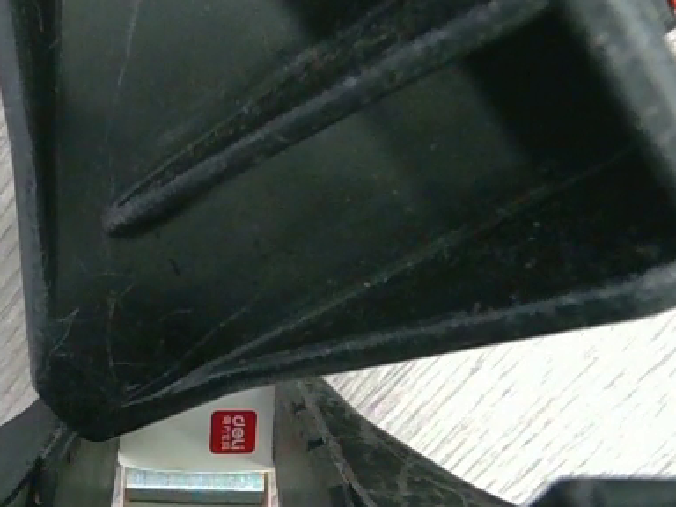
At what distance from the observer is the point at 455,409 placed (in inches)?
6.33

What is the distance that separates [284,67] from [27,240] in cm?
3.5

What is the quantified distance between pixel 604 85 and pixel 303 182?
0.03m

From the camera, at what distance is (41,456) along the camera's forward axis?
0.08 meters

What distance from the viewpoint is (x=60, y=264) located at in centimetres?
8.0

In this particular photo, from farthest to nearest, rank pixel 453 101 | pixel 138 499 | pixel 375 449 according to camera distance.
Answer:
pixel 138 499 → pixel 375 449 → pixel 453 101

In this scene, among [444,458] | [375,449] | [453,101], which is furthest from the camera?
[444,458]

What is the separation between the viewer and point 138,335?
84mm

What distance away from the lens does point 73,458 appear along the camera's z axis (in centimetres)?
8.7

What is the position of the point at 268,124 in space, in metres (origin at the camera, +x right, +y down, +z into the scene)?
(-0.006, -0.011, 0.065)

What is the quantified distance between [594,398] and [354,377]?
49 millimetres

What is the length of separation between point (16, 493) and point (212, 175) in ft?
0.12

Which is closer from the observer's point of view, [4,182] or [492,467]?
[4,182]

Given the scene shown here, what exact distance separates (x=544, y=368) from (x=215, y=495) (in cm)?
7.1

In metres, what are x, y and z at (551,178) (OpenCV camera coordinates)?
(0.016, -0.006, 0.063)

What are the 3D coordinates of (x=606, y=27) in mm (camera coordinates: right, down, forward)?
(16, -14, 49)

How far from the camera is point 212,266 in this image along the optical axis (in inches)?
3.02

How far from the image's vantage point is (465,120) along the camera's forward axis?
0.06 meters

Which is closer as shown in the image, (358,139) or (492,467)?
(358,139)

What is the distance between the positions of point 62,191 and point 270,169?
23 millimetres

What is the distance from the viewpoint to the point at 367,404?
0.519 feet

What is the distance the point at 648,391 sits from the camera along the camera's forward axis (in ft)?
0.54

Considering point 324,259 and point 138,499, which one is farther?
point 138,499
